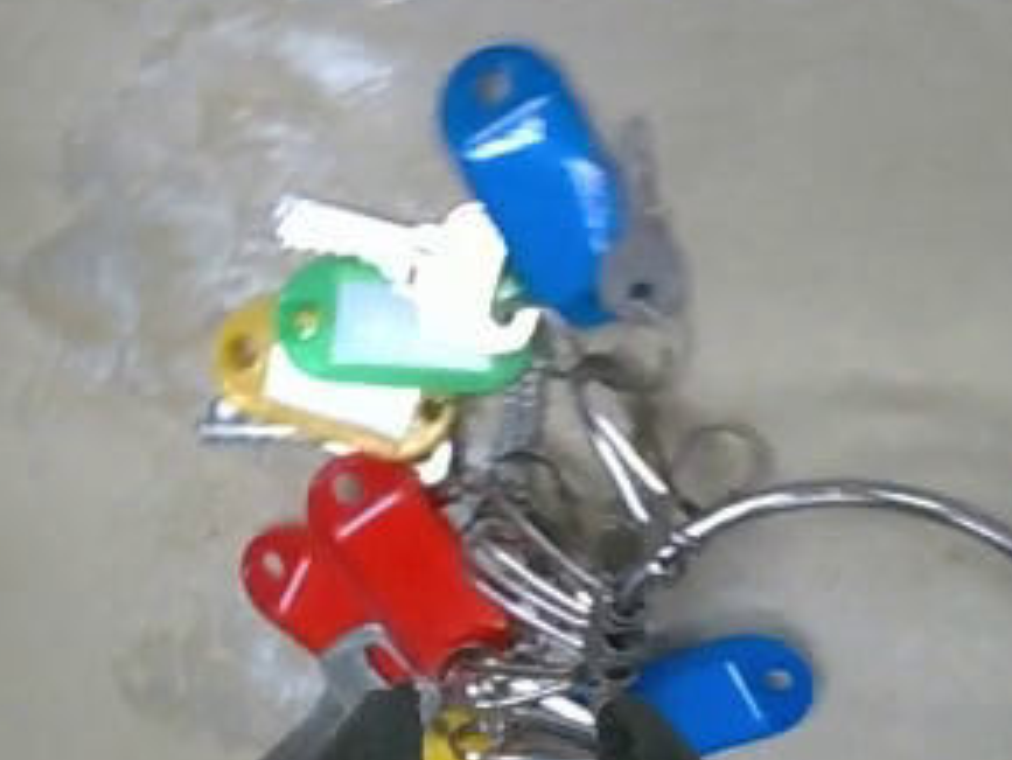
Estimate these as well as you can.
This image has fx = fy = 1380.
Prompt: Actual length of the red tag at x=372, y=509, please. Use cm. Just the number.
Response: 4.2

Prompt: Length of the blue-tagged key at x=527, y=148 (longest side), in cm? Just the number.
Response: 4.3

Prompt: How wide is the blue-tagged key at x=527, y=148, for grasping purposes, in cm? Just the number.
Response: 2.2

Prompt: I want to know how far the blue-tagged key at x=527, y=148 is from the camera. Use cm. Just the number.
Response: 22.4

